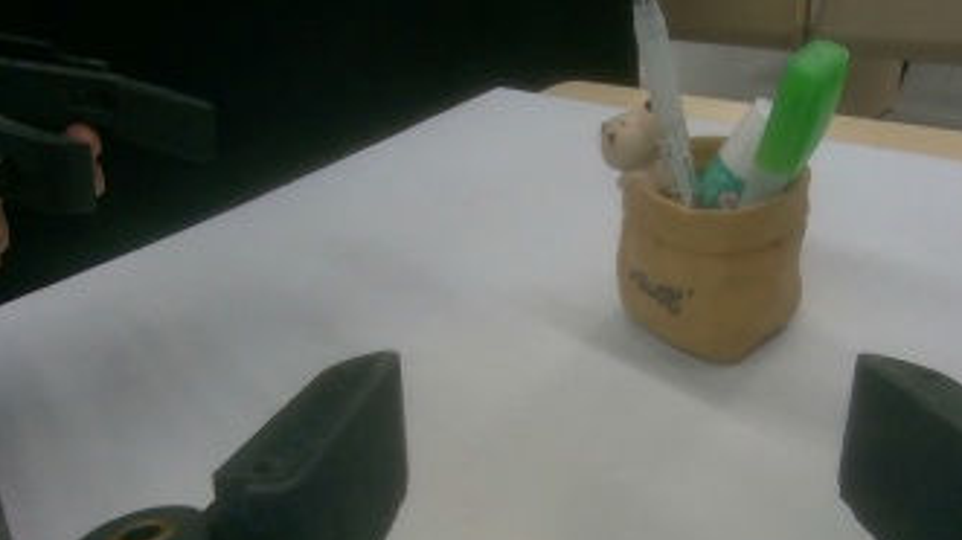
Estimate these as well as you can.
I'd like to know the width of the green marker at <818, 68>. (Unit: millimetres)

I'd estimate 18 millimetres.

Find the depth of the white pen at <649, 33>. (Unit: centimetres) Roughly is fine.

23 centimetres, roughly.

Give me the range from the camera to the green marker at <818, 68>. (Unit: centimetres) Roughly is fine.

I'd estimate 20 centimetres.

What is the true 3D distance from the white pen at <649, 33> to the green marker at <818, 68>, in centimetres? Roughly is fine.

Estimated: 6 centimetres.

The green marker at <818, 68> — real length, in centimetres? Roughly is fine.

5 centimetres.

